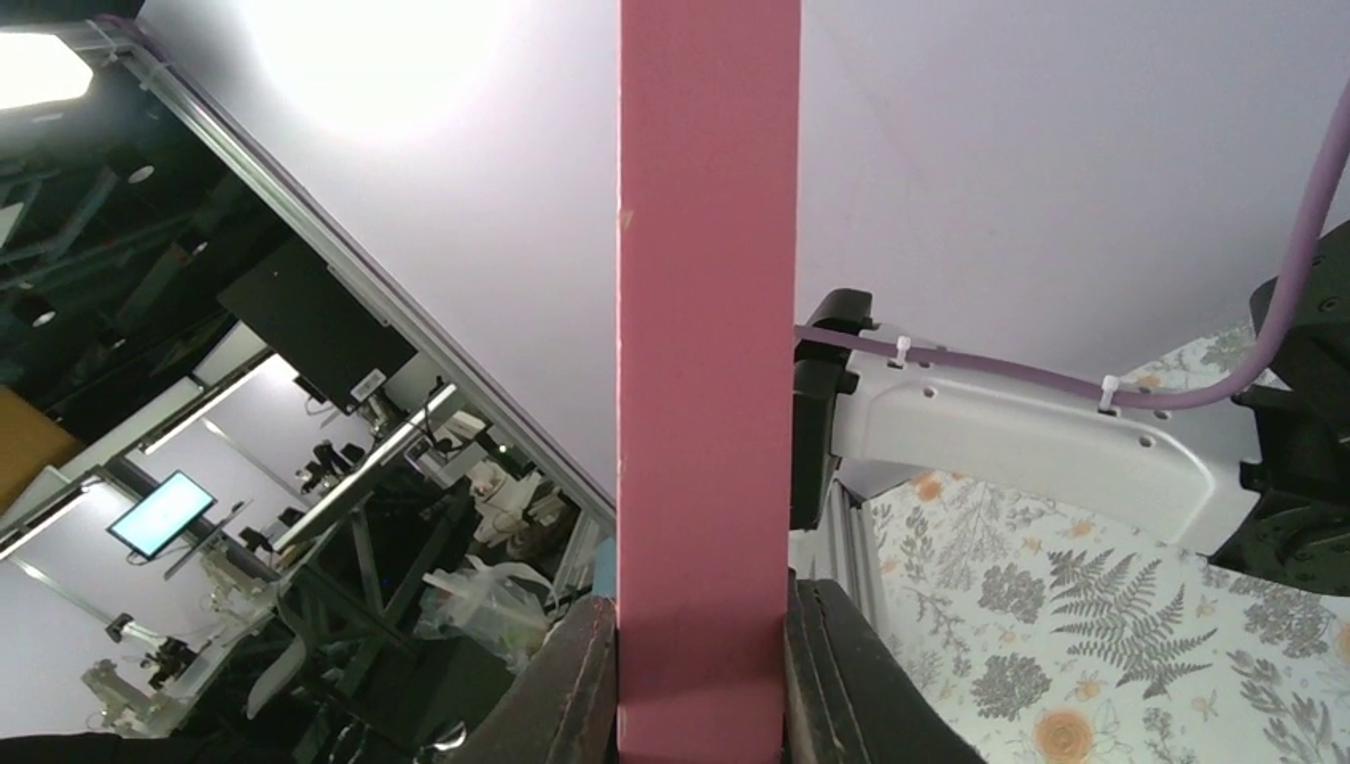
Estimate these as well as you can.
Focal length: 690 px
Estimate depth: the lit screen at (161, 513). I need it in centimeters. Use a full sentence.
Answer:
In camera coordinates, the lit screen at (161, 513) has a depth of 291.9 cm.
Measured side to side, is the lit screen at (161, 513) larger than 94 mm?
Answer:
yep
